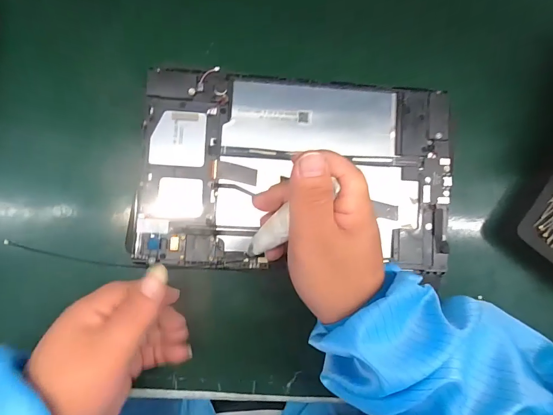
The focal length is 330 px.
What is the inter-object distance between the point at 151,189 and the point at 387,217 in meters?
0.18

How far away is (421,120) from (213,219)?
18.2cm

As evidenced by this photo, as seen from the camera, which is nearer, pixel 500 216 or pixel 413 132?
pixel 413 132

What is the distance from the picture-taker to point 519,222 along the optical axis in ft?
0.90

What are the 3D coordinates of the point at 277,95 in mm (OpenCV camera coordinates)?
(0, -88, 260)

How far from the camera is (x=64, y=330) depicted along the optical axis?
0.578 ft

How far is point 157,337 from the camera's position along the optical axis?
0.756 ft

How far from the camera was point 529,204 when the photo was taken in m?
0.28

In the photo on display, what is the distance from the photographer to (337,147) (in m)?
0.26

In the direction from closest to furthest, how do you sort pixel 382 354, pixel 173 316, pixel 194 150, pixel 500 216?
pixel 382 354 < pixel 173 316 < pixel 194 150 < pixel 500 216

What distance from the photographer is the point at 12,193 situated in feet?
1.36

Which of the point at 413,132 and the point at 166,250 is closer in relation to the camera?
the point at 166,250

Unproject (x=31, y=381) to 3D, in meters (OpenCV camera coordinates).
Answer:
(-0.125, 0.089, 0.159)

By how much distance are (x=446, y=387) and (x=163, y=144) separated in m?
0.24

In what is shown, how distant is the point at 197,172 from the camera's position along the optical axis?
0.25 m

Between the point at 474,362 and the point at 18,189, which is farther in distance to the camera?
the point at 18,189

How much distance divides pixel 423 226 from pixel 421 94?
10.4 centimetres

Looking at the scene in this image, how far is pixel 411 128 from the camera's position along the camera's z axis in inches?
10.45

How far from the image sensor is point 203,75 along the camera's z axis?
0.25 m

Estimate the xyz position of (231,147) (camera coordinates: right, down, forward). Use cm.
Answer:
(-3.4, -4.6, 24.8)

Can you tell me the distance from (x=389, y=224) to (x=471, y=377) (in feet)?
0.38

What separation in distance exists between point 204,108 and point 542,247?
0.29 m

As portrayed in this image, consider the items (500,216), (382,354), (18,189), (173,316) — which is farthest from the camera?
(18,189)
